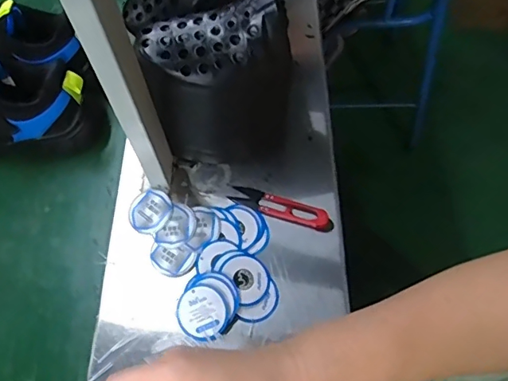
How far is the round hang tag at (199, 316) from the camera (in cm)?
44.8
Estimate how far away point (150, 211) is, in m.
0.514
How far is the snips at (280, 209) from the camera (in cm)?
49.7
